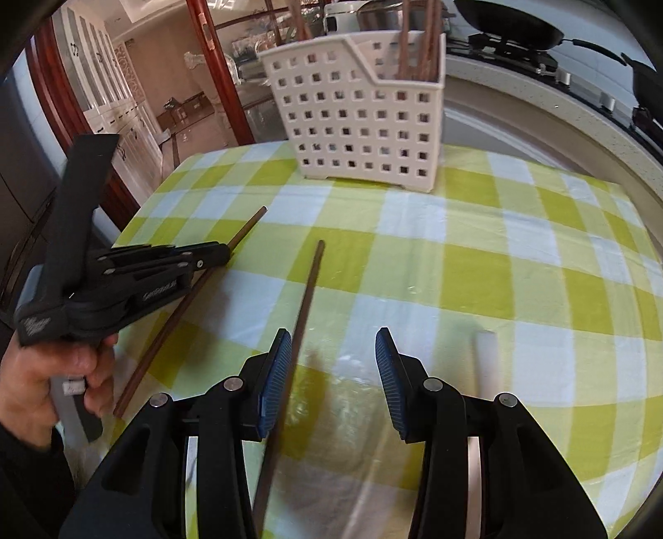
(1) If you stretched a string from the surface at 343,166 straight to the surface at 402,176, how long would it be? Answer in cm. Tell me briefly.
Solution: I'd say 5.8cm.
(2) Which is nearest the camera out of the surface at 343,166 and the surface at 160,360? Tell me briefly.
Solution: The closer one is the surface at 160,360.
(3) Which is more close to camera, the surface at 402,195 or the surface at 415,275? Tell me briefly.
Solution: It's the surface at 415,275.
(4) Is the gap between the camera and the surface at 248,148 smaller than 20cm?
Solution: No
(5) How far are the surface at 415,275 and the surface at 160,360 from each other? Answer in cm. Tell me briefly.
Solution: Roughly 21.5cm in a straight line.
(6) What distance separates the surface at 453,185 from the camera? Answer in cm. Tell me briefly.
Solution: 22.5cm, roughly.
